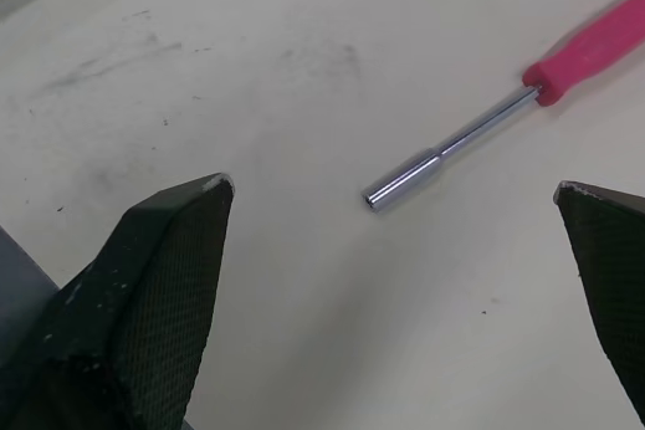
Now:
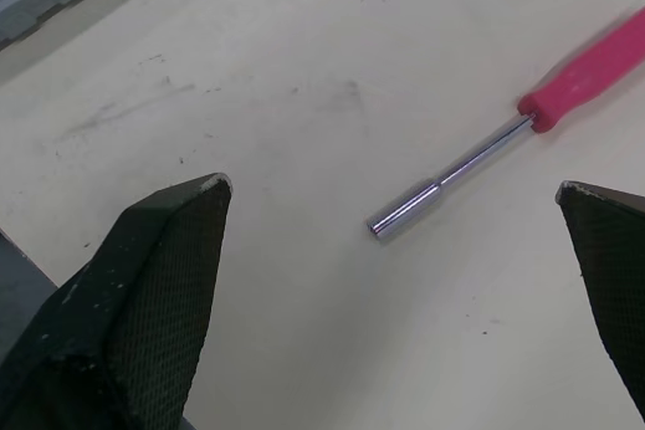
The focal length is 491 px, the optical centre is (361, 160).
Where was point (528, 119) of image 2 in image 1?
[533, 91]
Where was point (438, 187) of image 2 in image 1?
[438, 157]
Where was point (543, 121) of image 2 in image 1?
[549, 93]
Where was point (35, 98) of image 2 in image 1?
[8, 52]
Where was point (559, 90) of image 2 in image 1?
[568, 59]
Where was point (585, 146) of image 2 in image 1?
[592, 120]
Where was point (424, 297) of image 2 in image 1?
[421, 273]
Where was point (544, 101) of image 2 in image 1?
[551, 72]
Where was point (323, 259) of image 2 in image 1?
[315, 230]
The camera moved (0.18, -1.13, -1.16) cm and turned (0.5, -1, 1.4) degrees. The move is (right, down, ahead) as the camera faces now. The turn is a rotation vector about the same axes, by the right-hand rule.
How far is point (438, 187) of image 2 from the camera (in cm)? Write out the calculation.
In image 1: (438, 157)
Lens distortion: small
Without the rotation = (438, 157) rotated by (-0.5, 1, -1.4) degrees = (447, 159)
Shift in y = 159 − 187 = -28 px
Pixels from centre = 159 − 160 = -1 px
Depth = (focal length × move down − pixels from centre × move ahead) / shift = (491 × (-1.13) − (-1) × (-1.16)) / (-28) = (-554.83 − 1.16) / (-28) = -555.99 / (-28) = 19.9 cm
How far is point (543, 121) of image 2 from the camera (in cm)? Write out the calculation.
In image 1: (549, 93)
Lens distortion: small
Without the rotation = (549, 93) rotated by (-0.5, 1, -1.4) degrees = (557, 92)
Shift in y = 92 − 121 = -29 px
Pixels from centre = 92 − 160 = -68 px
Depth = (focal length × move down − pixels from centre × move ahead) / shift = (491 × (-1.13) − (-68) × (-1.16)) / (-29) = (-554.83 − 78.88) / (-29) = -633.71 / (-29) = 21.9 cm
